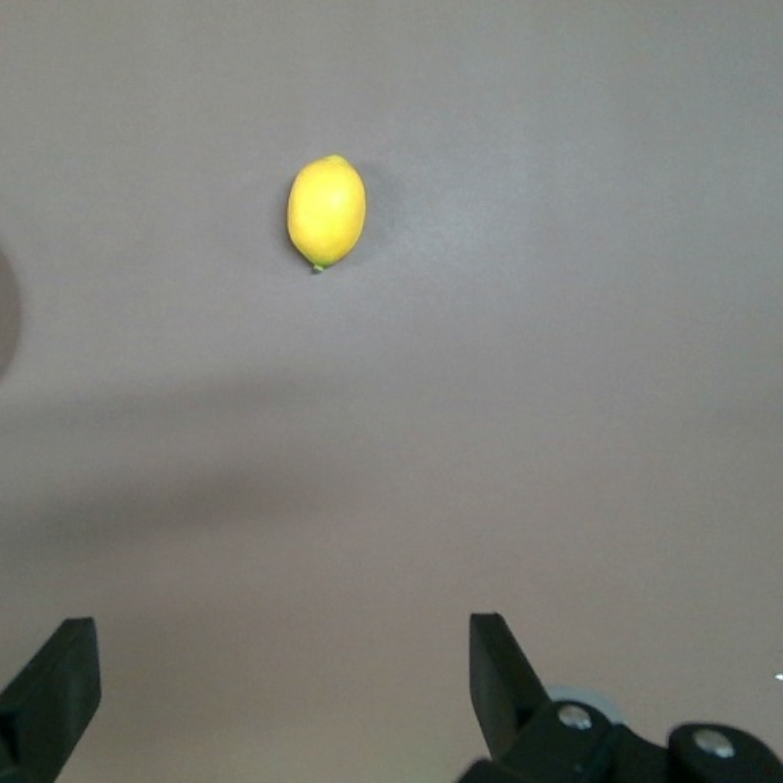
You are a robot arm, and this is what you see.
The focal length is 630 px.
**Question:** From the camera, how far is the lemon at column 328, row 194 (metres)?
**Answer:** 0.501 m

**Question:** What width must the gripper clear to close on the lemon at column 328, row 194 (metres)?
**Answer:** 0.063 m

